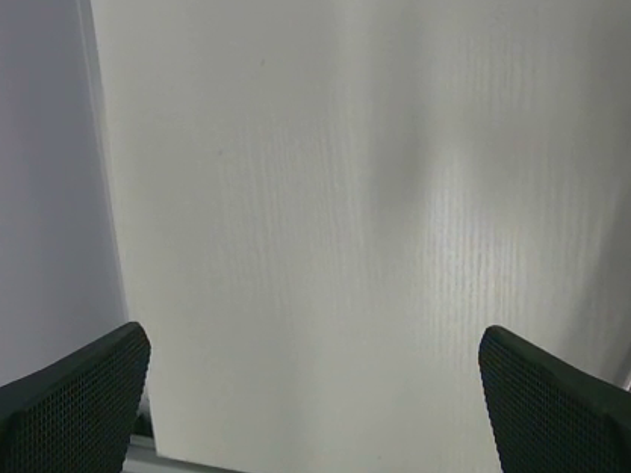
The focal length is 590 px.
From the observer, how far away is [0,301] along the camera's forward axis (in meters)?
0.338

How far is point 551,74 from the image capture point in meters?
0.253

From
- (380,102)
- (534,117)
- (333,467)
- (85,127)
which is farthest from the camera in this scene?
(85,127)

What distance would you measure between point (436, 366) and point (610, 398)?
0.706 feet

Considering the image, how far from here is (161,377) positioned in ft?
1.221

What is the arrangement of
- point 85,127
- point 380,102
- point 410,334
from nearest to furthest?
point 380,102 < point 410,334 < point 85,127

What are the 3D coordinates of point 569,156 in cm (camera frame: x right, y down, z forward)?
(11.1, -3.5, 25.8)

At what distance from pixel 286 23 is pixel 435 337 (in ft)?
0.568

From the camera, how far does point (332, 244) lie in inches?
12.14

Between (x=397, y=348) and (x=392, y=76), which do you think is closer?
(x=392, y=76)

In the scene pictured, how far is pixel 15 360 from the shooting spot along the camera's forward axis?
0.348m

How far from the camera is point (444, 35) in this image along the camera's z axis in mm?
265

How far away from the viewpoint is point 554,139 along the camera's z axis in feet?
0.849

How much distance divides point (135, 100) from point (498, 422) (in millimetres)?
271

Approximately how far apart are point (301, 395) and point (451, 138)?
0.547 feet

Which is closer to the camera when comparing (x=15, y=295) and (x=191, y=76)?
(x=191, y=76)

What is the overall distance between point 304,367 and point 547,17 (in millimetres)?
213

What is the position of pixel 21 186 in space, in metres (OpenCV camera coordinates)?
(-0.173, -0.029, 0.348)

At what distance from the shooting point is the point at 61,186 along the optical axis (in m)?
0.371

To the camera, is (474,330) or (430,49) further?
(474,330)

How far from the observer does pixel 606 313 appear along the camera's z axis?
10.55 inches

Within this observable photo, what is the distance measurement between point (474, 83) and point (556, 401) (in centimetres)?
19.3

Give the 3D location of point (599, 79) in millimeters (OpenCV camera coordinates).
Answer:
(119, -66, 247)
